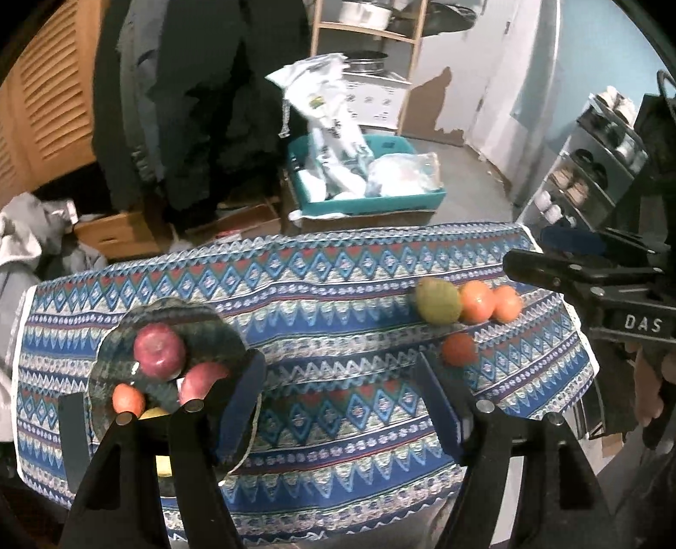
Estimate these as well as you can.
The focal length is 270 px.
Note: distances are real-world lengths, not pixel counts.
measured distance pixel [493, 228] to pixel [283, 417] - 52.9 centimetres
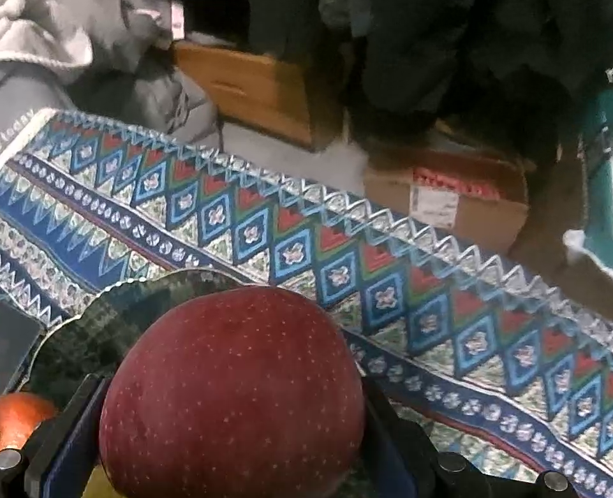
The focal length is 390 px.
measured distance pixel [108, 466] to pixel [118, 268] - 25.1 centimetres
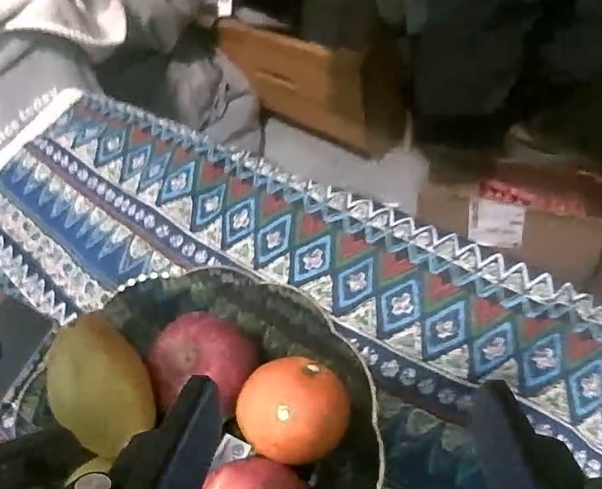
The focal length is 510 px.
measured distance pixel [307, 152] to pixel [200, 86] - 23.4 centimetres
